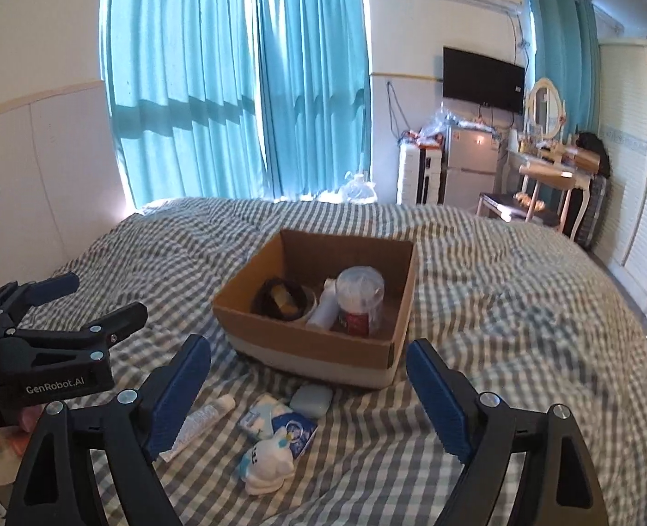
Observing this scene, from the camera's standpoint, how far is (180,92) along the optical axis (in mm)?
1146

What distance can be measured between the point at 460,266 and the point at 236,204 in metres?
0.626

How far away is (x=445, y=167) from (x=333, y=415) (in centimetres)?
193.4

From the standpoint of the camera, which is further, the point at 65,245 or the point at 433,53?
the point at 433,53

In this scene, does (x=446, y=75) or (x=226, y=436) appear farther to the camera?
(x=446, y=75)

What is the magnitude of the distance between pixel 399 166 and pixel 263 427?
90.35 inches

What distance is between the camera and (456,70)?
64.50 inches

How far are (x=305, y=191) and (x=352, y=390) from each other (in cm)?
240.1

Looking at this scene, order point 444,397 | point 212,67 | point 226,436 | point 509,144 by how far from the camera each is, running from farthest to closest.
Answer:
point 509,144
point 212,67
point 226,436
point 444,397

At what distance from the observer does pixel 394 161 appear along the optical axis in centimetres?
221.1

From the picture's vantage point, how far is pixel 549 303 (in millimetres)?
356

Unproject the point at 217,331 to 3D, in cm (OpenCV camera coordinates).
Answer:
(-15.8, 10.4, 40.1)

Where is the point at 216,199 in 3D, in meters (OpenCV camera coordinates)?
(-0.340, -0.204, 0.851)

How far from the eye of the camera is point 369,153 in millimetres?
2242

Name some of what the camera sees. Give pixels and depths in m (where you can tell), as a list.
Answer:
- white tube [199,425]: 0.243 m
- small white bear toy [268,465]: 0.209 m
- blue-white packet [282,423]: 0.272 m
- cardboard box [310,345]: 0.288 m
- grey-blue soap-like block [311,400]: 0.318 m
- clear cotton-swab jar [361,294]

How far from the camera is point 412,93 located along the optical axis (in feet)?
6.176

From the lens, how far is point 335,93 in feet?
6.781

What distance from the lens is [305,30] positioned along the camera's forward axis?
1.747 m
